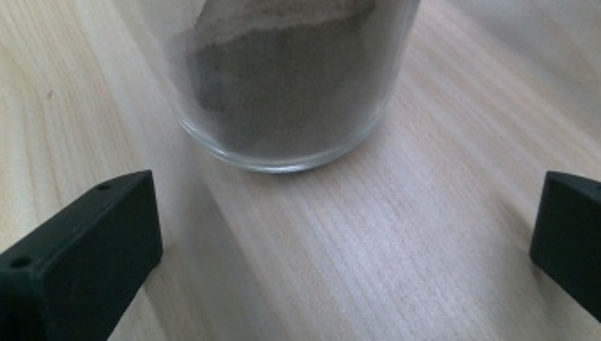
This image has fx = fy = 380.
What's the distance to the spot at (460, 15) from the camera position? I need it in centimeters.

8

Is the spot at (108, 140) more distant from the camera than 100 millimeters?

no

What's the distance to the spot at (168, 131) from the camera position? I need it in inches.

3

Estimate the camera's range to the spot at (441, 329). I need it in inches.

2

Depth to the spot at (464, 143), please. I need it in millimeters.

70

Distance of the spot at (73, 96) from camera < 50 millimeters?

no

